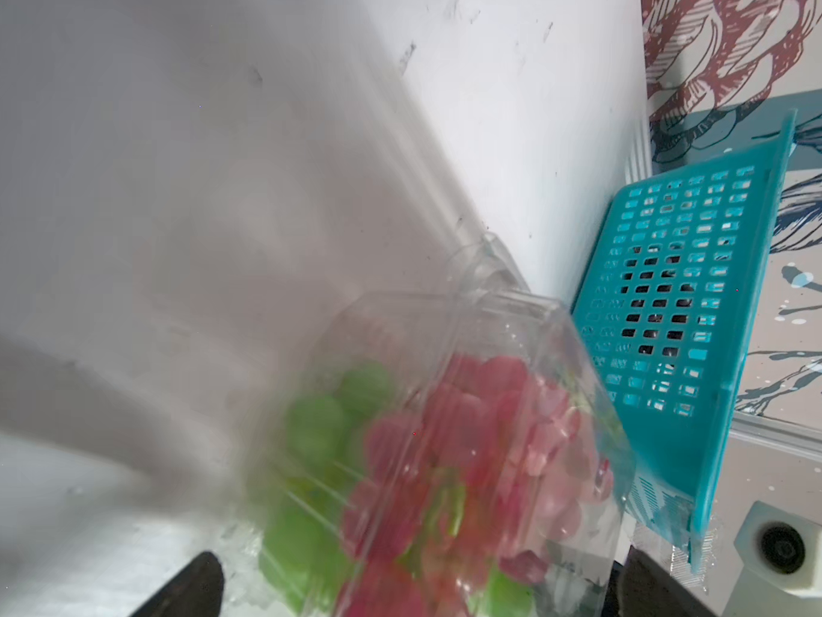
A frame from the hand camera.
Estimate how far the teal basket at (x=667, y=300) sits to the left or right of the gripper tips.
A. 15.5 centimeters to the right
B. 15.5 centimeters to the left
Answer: A
